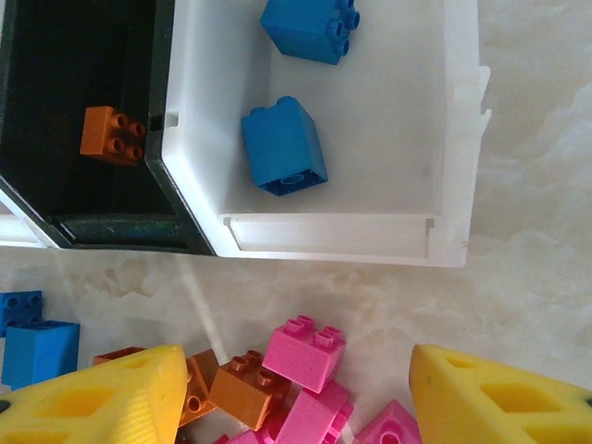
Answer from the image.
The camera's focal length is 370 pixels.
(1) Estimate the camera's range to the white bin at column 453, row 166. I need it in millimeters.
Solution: ~120 mm
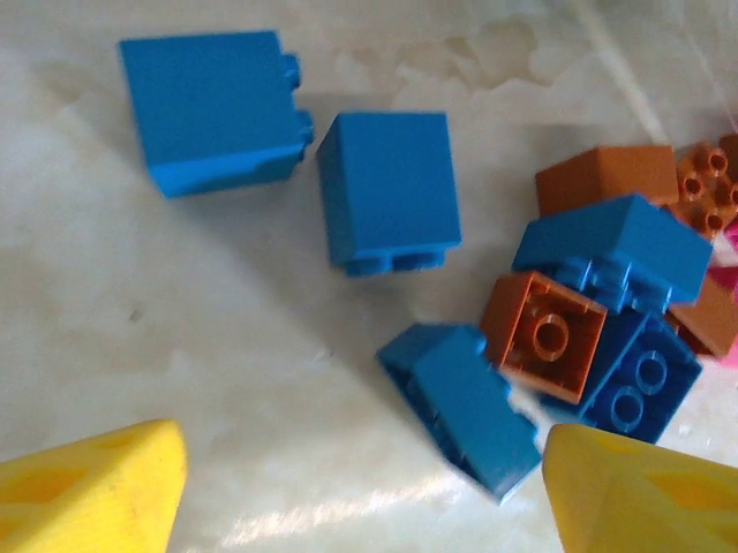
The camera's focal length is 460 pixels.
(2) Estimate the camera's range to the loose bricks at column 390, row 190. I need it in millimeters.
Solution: ~122 mm
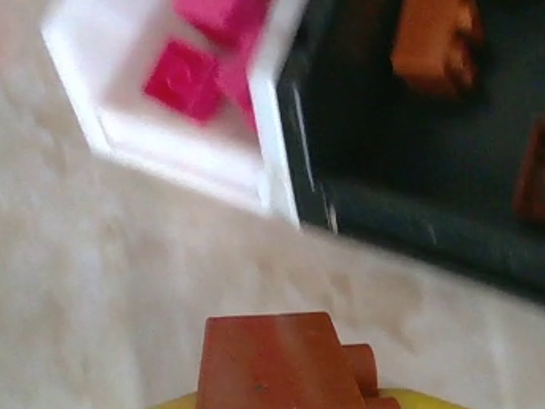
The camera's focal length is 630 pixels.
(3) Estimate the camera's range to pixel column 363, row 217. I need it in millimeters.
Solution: ~216 mm
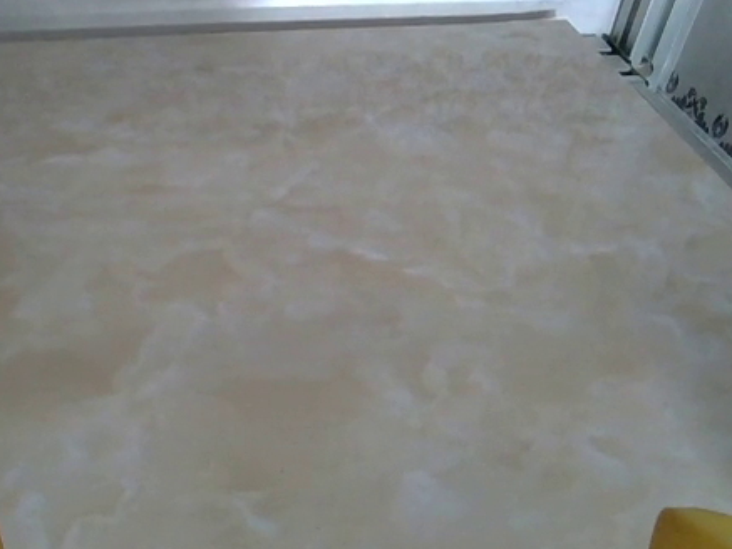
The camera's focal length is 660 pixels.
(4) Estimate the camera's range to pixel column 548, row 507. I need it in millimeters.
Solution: ~195 mm
